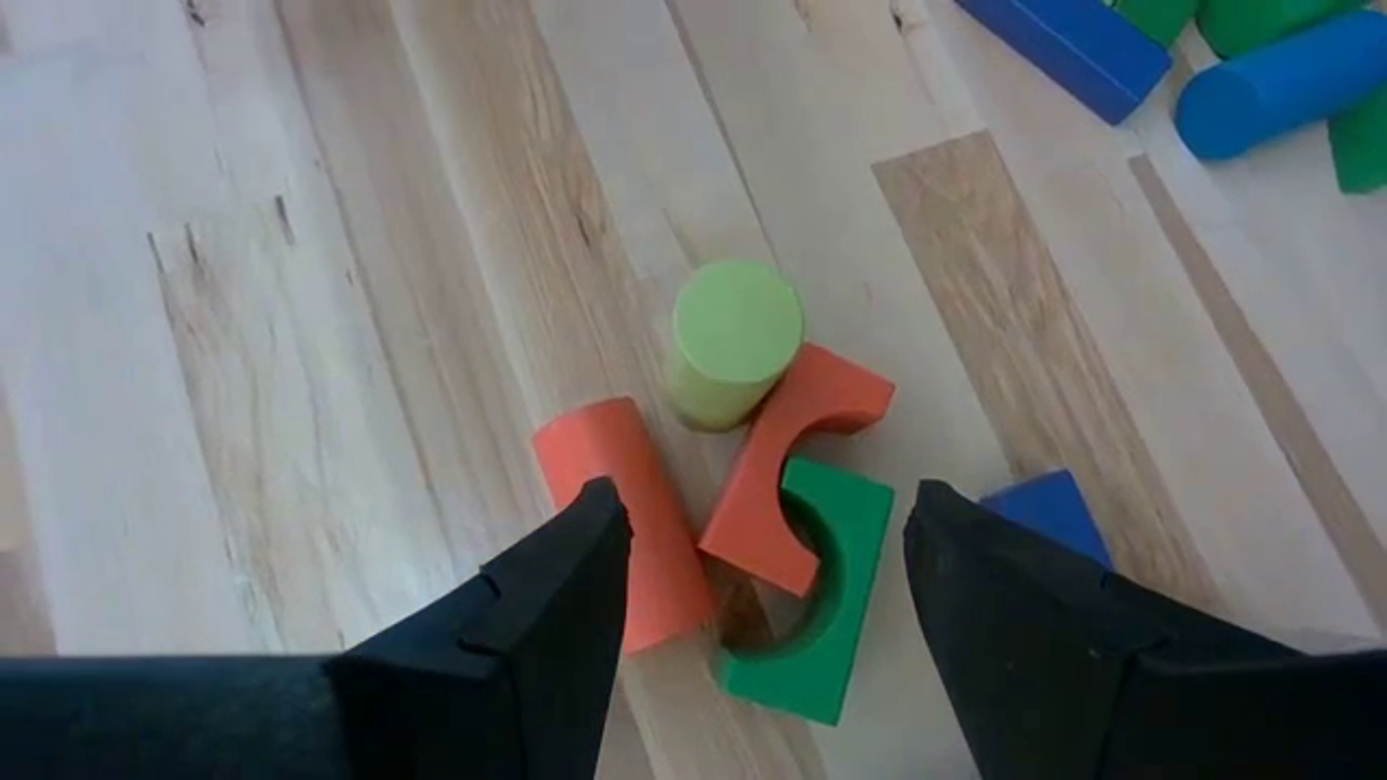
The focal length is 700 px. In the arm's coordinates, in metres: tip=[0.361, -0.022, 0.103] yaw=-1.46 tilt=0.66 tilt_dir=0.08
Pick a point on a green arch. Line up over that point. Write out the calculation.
Green arch: at (835, 596)
Spot straight below the gripper: (736, 555)
Error right in the image ~ 0.025 m
Error up in the image ~ -0.010 m
Image right, in the arm's axes = (cos(yaw), sin(yaw)) = (cos(-1.46), sin(-1.46)) = (0.111, -0.994)
Image up, in the arm's axes = (-sin(yaw), cos(yaw)) = (0.994, 0.111)
Move = error right * image right + error up * image up = 0.025 * (0.111, -0.994) + (-0.010) * (0.994, 0.111) = (-0.007, -0.026) m
New position = tip + move = (0.361, -0.022) + (-0.007, -0.026) = (0.354, -0.048) m
Distance to move = sqrt((-0.007)**2 + (-0.026)**2) = 0.027 m
Lined up to begin with (within 0.02 m)? 0.027 >= 0.02, so no
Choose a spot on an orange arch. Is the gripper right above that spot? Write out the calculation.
Orange arch: at (807, 434)
Spot straight below the gripper: (736, 555)
Error right in the image ~ 0.021 m
Error up in the image ~ 0.033 m
Image right, in the arm's axes = (cos(yaw), sin(yaw)) = (cos(-1.46), sin(-1.46)) = (0.111, -0.994)
Image up, in the arm's axes = (-sin(yaw), cos(yaw)) = (0.994, 0.111)
Move = error right * image right + error up * image up = 0.021 * (0.111, -0.994) + 0.033 * (0.994, 0.111) = (0.035, -0.017) m
New position = tip + move = (0.361, -0.022) + (0.035, -0.017) = (0.396, -0.039) m
Distance to move = sqrt(0.035**2 + (-0.017)**2) = 0.039 m
Lined up (within 0.02 m)? 0.039 >= 0.02, so no
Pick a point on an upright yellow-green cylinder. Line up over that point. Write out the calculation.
Upright yellow-green cylinder: at (727, 336)
Spot straight below the gripper: (736, 555)
Error right in the image ~ -0.003 m
Error up in the image ~ 0.044 m
Image right, in the arm's axes = (cos(yaw), sin(yaw)) = (cos(-1.46), sin(-1.46)) = (0.111, -0.994)
Image up, in the arm's axes = (-sin(yaw), cos(yaw)) = (0.994, 0.111)
Move = error right * image right + error up * image up = -0.003 * (0.111, -0.994) + 0.044 * (0.994, 0.111) = (0.043, 0.008) m
New position = tip + move = (0.361, -0.022) + (0.043, 0.008) = (0.404, -0.014) m
Distance to move = sqrt(0.043**2 + 0.008**2) = 0.044 m
Lined up to begin with (within 0.02 m)? 0.044 >= 0.02, so no
